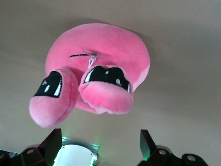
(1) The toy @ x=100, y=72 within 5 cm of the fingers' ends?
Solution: no
